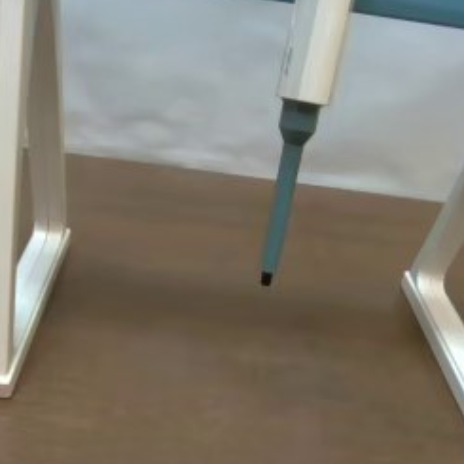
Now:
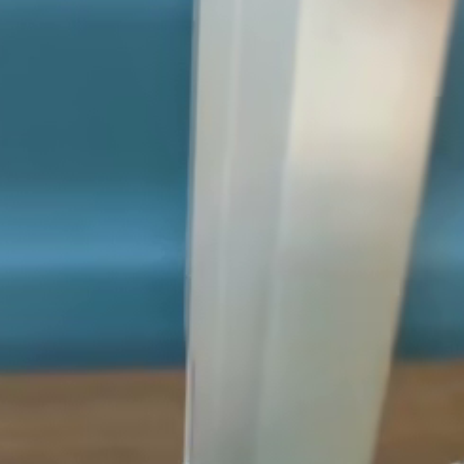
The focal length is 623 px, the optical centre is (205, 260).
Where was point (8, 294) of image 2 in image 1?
out of view
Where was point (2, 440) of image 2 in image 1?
[116, 220]
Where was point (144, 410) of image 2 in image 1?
[212, 222]
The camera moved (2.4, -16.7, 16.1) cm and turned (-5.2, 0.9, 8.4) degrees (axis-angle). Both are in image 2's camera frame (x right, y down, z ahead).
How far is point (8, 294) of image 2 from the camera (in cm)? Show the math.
Match in image 1: out of view, so can't triangulate
Depth by eye ≈ 10.3 cm
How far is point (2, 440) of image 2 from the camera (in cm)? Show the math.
Match in image 1: (116, 220)
Lens distortion: small
With the camera's turn undone = (116, 220) rotated by (5.2, -0.9, -8.4) degrees = (96, 177)
Shift in y = 177 - 440 = -263 px
Pixels from centre = 177 - 260 = -83 px
Depth = (focal length · move down - pixels from centre · move ahead) / shift = (623 · (-16.7) - (-83) · 16.1) / (-263) = (-10404.1 - (-1336.3)) / (-263) = -9067.8 / (-263) = 34.5 cm
